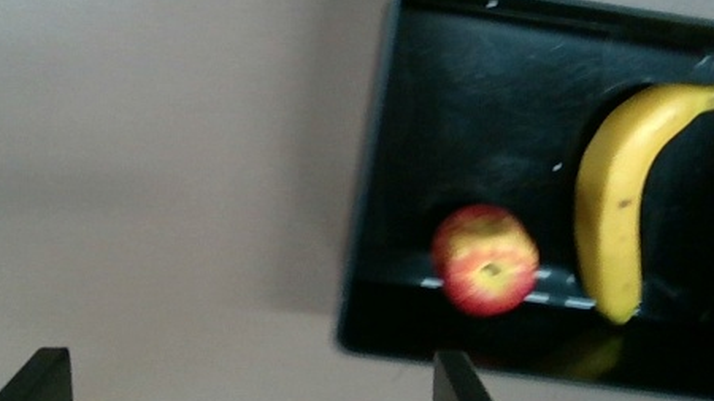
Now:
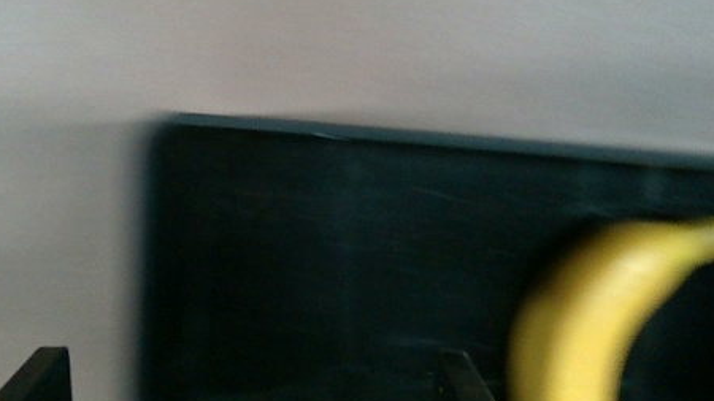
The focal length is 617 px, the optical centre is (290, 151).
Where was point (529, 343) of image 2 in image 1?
[591, 161]
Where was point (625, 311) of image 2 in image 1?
[659, 138]
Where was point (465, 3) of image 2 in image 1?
out of view
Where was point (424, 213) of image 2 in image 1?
[529, 71]
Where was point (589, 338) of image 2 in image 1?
[634, 153]
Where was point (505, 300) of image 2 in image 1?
[576, 135]
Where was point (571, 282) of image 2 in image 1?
[626, 119]
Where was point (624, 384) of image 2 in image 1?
[648, 199]
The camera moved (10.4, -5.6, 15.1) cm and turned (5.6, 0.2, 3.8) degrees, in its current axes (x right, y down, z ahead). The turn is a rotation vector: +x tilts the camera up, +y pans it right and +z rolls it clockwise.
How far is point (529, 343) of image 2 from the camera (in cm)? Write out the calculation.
Match in image 1: (591, 161)
Lens distortion: small
With the camera's turn undone = (591, 161) rotated by (-5.6, -0.2, -3.8) degrees = (592, 201)
Disparity in y = 201 − 343 = -142 px
Pixels from centre = 201 − 151 = 50 px
Depth = (focal length × move down − pixels from centre × move ahead) ÷ disparity = (617 × (-5.6) − 50 × 15.1) ÷ (-142) = (-3455.2 − 755) ÷ (-142) = -4210.2 ÷ (-142) = 29.6 cm
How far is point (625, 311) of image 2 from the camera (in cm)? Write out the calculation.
Match in image 1: (659, 138)
Lens distortion: small
With the camera's turn undone = (659, 138) rotated by (-5.6, -0.2, -3.8) degrees = (657, 174)
Disparity in y = 174 − 311 = -137 px
Pixels from centre = 174 − 151 = 23 px
Depth = (focal length × move down − pixels from centre × move ahead) ÷ disparity = (617 × (-5.6) − 23 × 15.1) ÷ (-137) = (-3455.2 − 347.3) ÷ (-137) = -3802.5 ÷ (-137) = 27.8 cm
